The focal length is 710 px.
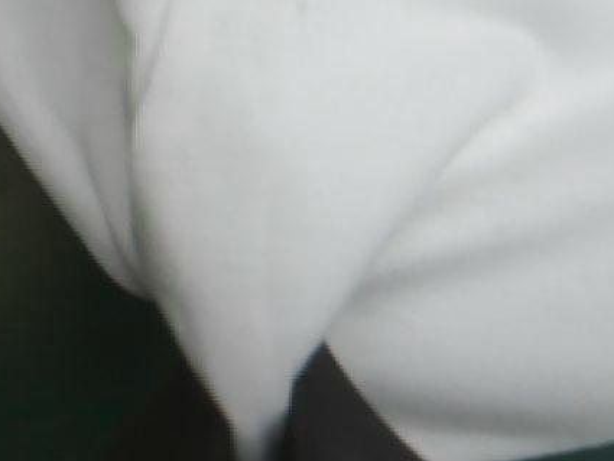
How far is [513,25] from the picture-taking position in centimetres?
15.7

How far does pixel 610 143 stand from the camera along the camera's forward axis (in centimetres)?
16.7

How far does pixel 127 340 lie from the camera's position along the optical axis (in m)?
0.180

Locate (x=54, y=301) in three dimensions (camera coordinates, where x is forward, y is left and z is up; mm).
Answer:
(175, 62, -18)

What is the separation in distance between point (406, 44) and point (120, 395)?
4.41 inches

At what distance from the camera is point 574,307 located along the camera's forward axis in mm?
169

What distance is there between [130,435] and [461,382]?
0.327 ft

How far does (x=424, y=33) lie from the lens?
0.150 m

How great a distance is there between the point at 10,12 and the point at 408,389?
4.58 inches

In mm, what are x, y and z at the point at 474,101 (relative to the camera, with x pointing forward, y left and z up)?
(155, -36, 28)

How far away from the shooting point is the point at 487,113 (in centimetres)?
15.7

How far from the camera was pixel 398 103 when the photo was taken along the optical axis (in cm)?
14.7

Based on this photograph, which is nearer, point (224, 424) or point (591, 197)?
point (224, 424)

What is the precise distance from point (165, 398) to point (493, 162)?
0.098m

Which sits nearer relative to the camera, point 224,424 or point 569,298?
point 224,424

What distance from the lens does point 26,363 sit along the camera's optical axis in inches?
7.06

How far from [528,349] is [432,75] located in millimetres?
65

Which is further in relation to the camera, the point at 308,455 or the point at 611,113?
the point at 611,113

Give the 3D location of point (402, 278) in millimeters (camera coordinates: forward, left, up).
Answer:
(155, -20, -10)

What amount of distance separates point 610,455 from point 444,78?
115 millimetres

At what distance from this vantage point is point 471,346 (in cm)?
16.3
